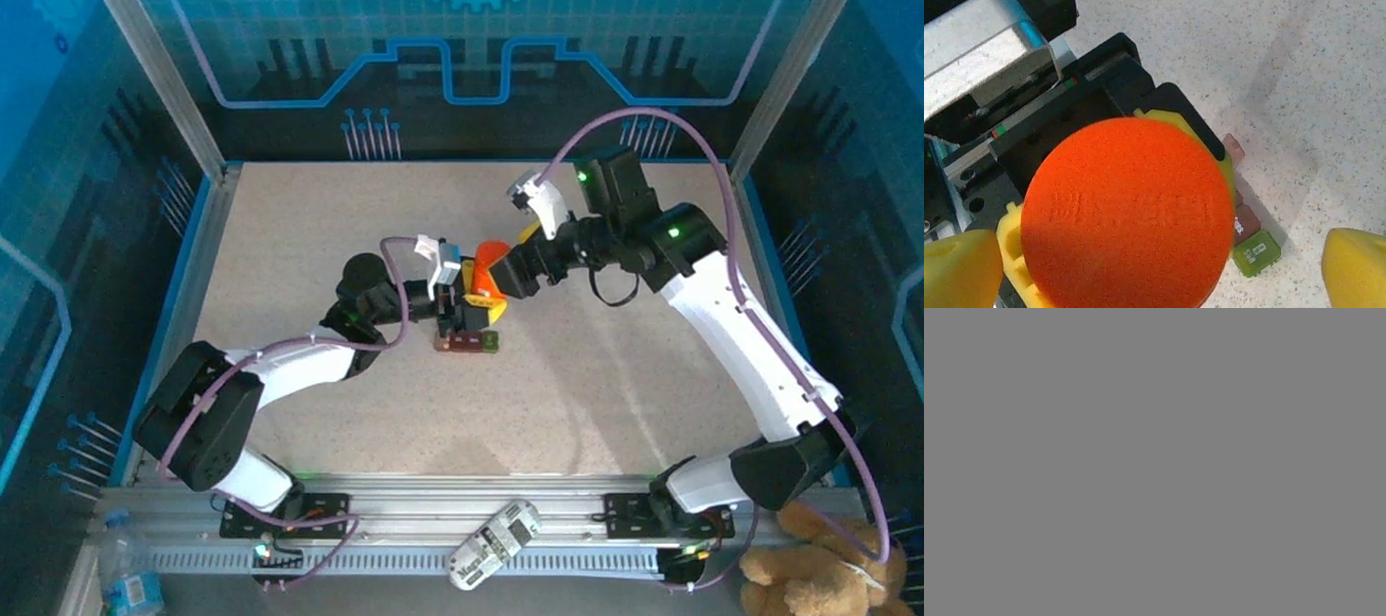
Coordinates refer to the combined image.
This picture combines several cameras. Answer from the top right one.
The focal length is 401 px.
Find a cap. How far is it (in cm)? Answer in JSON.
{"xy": [1124, 225], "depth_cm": 9.0}
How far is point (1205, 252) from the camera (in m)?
0.089
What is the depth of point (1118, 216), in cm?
9.1
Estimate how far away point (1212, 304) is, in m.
0.374
